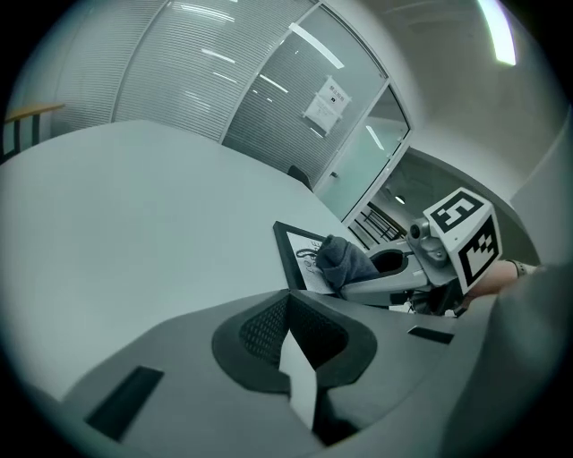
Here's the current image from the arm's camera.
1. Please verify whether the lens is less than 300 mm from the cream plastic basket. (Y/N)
No cream plastic basket in view, so I can't say.
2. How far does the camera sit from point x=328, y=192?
Roughly 2681 mm from the viewpoint.
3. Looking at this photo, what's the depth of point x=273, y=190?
I'd estimate 412 mm.
